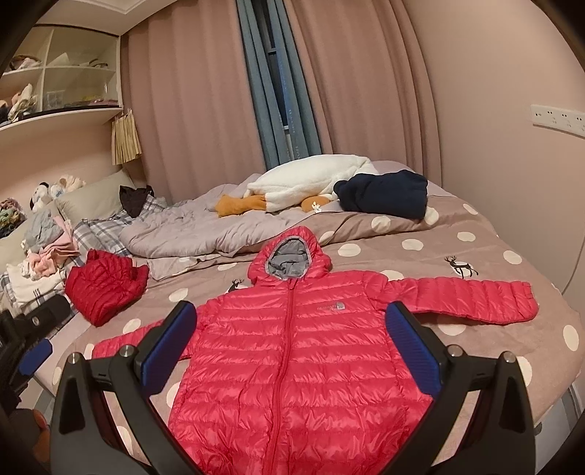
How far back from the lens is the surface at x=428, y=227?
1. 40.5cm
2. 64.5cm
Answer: 2. 64.5cm
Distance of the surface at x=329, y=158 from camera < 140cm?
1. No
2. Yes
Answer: 2. Yes
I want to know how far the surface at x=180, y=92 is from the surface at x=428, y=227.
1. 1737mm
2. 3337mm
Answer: 1. 1737mm
